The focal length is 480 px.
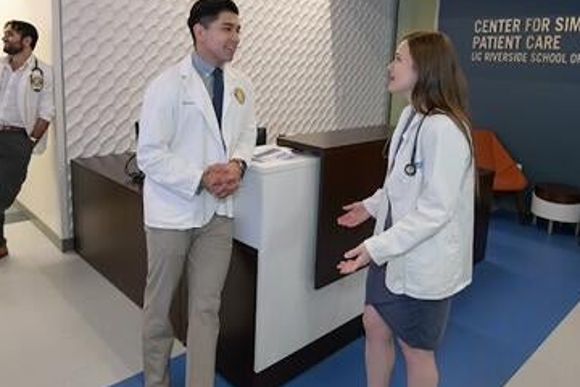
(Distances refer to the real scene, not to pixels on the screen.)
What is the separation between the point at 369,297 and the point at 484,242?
8.43ft

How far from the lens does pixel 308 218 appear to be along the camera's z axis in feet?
7.70

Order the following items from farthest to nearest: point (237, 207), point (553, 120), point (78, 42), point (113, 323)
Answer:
1. point (553, 120)
2. point (78, 42)
3. point (113, 323)
4. point (237, 207)

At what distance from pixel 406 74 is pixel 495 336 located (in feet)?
6.79

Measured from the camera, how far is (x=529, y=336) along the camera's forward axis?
3.11 metres

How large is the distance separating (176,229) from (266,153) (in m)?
0.65

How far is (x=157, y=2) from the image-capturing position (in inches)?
155

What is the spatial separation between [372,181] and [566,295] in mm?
2083

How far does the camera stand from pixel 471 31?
570cm

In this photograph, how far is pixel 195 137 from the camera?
1883mm

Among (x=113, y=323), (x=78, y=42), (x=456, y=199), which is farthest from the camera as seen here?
(x=78, y=42)

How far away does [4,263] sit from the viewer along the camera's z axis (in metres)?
3.61

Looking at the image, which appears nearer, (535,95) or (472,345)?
(472,345)

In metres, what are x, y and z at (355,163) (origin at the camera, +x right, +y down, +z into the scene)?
(0.32, -0.15, 2.40)

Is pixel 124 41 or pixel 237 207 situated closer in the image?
pixel 237 207

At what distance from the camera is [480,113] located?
5882 millimetres

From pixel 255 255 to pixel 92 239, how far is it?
1952 millimetres

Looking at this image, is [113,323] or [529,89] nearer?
[113,323]

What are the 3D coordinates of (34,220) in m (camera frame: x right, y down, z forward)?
(-2.35, 0.24, 4.42)

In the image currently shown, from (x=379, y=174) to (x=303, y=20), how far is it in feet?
11.2

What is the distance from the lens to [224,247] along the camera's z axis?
2.03 meters

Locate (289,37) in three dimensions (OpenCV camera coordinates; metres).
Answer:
(-0.01, -1.74, 5.28)

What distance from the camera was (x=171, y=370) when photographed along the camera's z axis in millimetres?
2583
